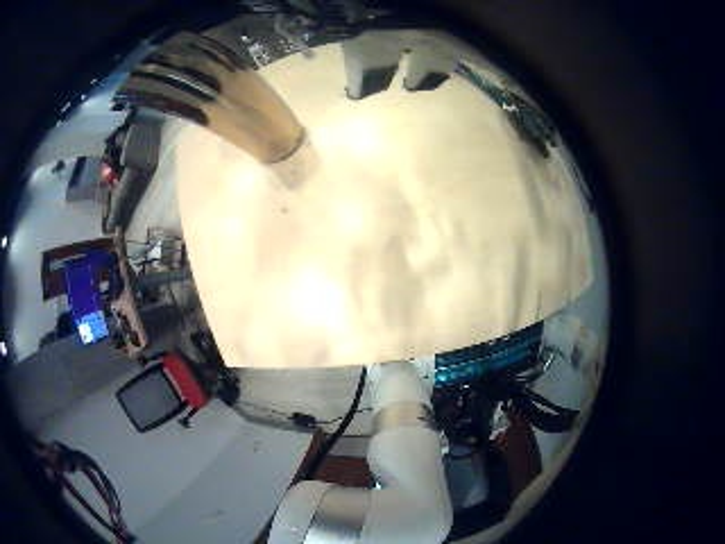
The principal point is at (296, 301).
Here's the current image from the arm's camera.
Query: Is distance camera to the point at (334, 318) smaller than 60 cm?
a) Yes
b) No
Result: a) Yes
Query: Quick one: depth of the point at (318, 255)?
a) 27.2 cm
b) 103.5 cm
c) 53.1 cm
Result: a) 27.2 cm
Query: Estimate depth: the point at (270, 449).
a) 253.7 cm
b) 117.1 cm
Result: b) 117.1 cm
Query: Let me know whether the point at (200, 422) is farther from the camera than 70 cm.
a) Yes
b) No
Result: a) Yes
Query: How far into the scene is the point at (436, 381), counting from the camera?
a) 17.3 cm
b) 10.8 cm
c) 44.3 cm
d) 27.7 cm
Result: d) 27.7 cm
